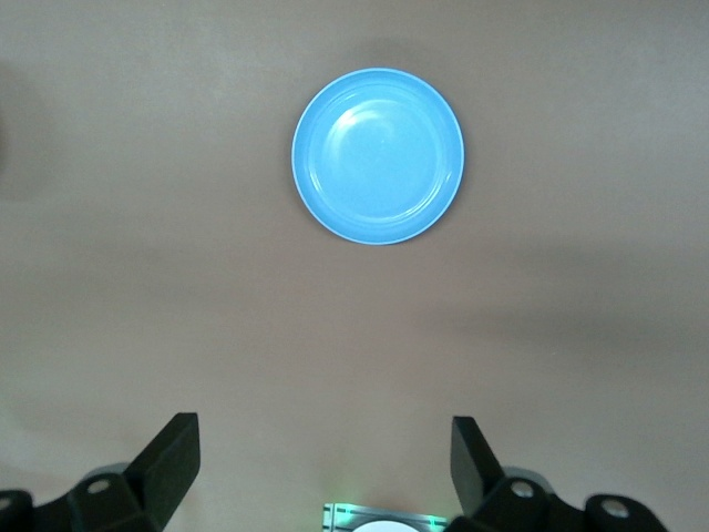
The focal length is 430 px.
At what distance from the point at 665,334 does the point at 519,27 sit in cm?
40.7

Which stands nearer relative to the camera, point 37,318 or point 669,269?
point 669,269

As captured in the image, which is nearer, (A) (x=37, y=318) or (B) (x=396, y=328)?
(B) (x=396, y=328)

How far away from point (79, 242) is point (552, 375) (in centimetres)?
65.4

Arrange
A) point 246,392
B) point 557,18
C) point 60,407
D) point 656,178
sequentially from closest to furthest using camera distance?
point 557,18 → point 656,178 → point 246,392 → point 60,407

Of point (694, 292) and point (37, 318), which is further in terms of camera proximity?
point (37, 318)

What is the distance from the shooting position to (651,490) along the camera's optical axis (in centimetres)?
58.5

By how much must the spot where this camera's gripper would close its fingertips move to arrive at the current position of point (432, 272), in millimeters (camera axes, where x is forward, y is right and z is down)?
(373, 105, -54)

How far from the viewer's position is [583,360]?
1.799ft

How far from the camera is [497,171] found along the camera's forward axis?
49.7 centimetres

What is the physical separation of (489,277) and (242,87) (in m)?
0.375

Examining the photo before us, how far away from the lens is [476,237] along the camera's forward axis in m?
0.520

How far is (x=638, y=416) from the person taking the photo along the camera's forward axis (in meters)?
0.561

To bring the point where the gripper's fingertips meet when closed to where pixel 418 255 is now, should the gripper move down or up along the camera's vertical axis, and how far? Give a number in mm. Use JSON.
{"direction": "up", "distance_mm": 75}

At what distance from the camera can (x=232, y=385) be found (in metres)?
0.610

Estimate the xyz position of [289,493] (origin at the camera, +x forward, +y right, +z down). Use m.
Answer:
(0.643, -0.102, 0.341)

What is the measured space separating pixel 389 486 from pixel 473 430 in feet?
1.838

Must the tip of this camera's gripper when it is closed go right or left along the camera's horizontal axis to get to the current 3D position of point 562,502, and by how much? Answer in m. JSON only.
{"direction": "right", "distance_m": 0.063}

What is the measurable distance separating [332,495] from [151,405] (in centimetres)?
30.2

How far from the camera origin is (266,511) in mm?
655

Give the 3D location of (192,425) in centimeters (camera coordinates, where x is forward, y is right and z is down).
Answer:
(14.3, -5.5, 5.3)

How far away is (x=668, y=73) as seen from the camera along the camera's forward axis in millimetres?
453

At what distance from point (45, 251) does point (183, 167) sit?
0.779ft

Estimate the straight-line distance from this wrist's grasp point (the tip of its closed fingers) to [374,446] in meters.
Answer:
0.489

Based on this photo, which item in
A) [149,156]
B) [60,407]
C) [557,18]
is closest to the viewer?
[557,18]

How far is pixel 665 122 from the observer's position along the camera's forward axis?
46.6cm

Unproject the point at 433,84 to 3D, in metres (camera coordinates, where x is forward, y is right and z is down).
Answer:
(0.480, 0.086, -0.206)
